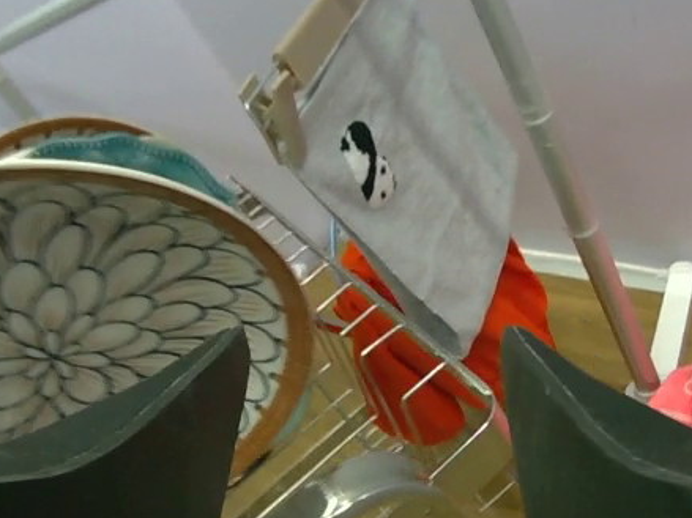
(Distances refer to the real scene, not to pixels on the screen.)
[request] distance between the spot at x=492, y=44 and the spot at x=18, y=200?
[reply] About 0.299 metres.
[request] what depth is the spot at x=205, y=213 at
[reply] About 0.229 metres.
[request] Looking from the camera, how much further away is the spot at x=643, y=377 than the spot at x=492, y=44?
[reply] About 0.169 metres.
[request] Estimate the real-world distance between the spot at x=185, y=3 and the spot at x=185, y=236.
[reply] About 0.810 metres.
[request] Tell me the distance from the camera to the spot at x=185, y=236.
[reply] About 0.243 metres.
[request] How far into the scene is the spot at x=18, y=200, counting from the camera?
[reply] About 0.212 metres.
